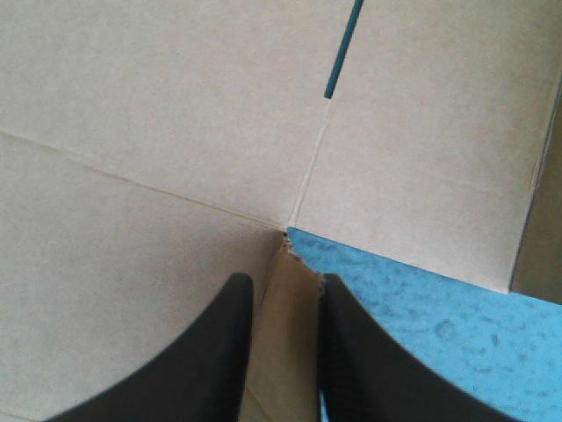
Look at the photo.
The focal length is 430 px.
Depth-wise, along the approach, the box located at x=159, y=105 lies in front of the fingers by 80 mm.
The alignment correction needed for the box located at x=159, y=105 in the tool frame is 52 mm to the left and 42 mm up.
